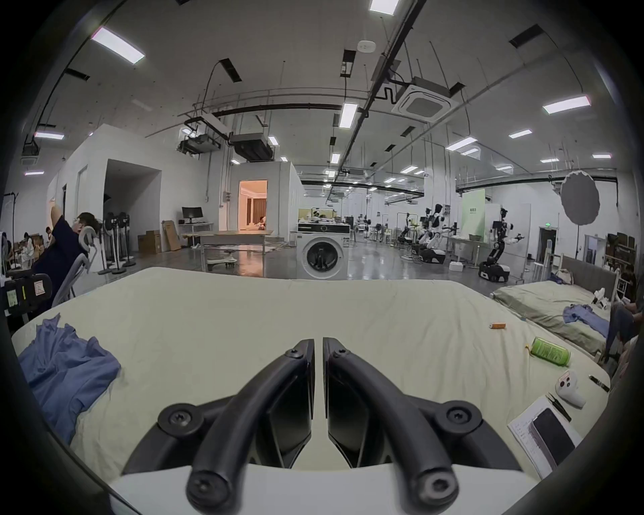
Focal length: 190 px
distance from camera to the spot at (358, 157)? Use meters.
Approx. 8.88 m
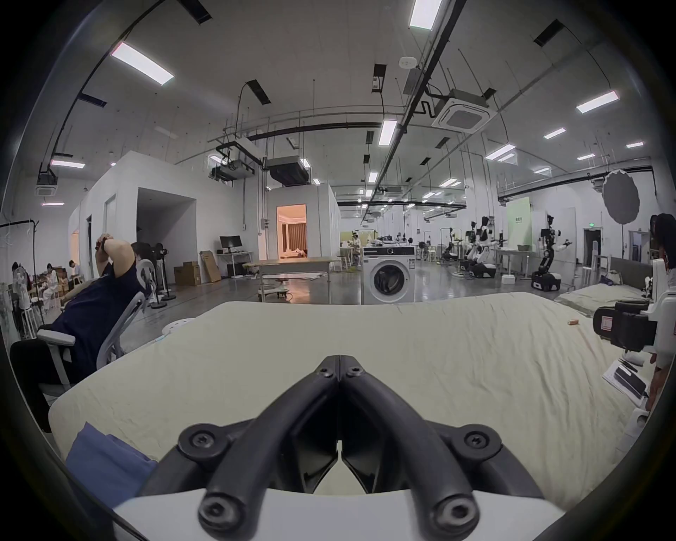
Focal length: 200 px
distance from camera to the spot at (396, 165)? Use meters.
Approx. 8.49 m
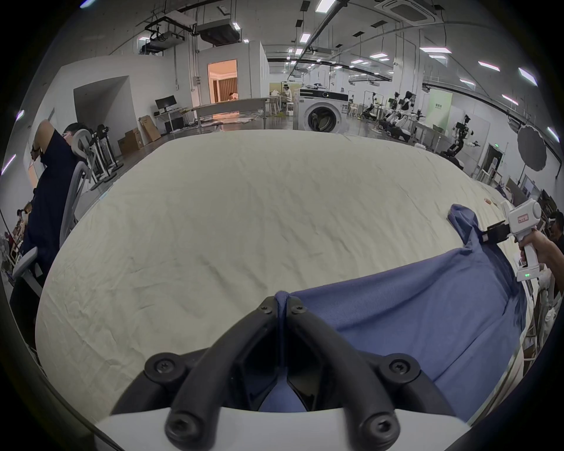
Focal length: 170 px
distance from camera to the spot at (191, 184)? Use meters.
Approx. 0.36 m
